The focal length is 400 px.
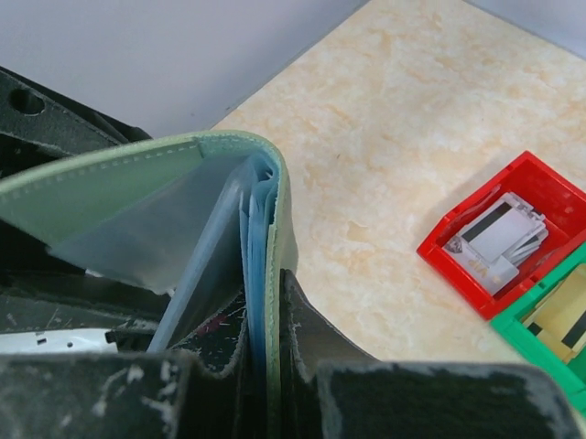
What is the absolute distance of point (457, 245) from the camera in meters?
0.527

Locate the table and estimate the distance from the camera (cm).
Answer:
(407, 111), 65.1 cm

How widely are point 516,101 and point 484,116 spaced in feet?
0.188

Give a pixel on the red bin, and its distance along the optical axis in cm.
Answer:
(457, 274), 49.1 cm

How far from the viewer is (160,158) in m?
0.111

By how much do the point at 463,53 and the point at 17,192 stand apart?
2.406ft

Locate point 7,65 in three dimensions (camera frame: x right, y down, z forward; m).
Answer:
(-0.358, -0.194, 0.483)

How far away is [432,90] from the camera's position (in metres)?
0.660

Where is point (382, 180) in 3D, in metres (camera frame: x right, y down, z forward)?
(0.135, -0.059, 0.607)

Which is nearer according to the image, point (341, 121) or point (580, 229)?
point (580, 229)

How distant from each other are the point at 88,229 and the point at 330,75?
25.76 inches

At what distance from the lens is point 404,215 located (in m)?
0.579

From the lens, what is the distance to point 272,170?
0.357 feet

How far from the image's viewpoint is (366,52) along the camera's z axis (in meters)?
0.717

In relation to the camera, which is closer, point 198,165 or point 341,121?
point 198,165

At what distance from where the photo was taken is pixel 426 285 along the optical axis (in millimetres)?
533

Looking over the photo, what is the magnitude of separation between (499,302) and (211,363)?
47.4cm

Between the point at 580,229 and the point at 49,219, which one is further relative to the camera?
the point at 580,229

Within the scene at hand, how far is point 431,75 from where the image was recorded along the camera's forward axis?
2.207ft
